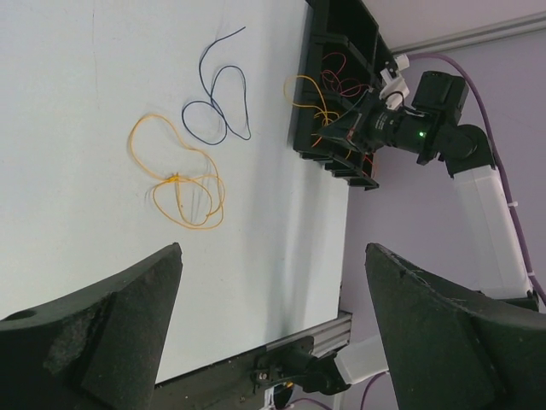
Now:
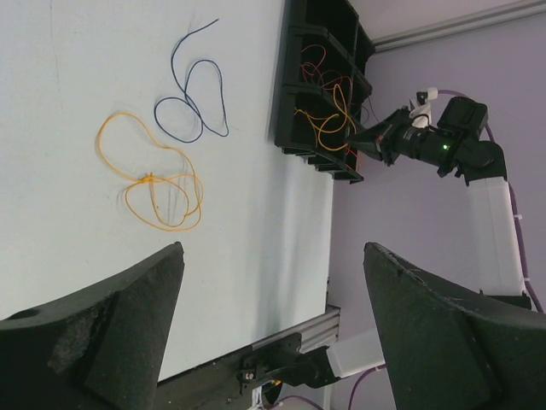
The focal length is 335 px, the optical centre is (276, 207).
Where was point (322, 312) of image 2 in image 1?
[335, 316]
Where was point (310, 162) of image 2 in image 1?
[326, 168]
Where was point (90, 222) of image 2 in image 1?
[119, 218]
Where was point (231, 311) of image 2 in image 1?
[247, 311]
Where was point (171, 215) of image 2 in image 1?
[194, 214]
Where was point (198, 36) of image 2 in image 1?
[225, 43]
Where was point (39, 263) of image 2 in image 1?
[73, 255]
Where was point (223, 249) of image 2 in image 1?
[242, 250]
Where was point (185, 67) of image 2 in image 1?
[212, 73]
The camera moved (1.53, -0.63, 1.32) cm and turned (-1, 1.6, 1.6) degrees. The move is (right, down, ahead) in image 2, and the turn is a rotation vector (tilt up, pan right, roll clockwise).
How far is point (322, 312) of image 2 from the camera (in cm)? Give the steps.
Match in image 1: (335, 316)
Lens distortion: small
Corrected for the turn = (335, 316) rotated by (1, -1.6, -1.6) degrees = (328, 308)
Shift in x = 328 - 322 = 6 px, too small to triangulate
Depth ≈ 86.9 cm
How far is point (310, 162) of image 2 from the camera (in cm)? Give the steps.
Match in image 1: (326, 168)
Lens distortion: small
Corrected for the turn = (326, 168) rotated by (1, -1.6, -1.6) degrees = (315, 161)
Shift in x = 315 - 310 = 5 px, too small to triangulate
Depth ≈ 75.3 cm
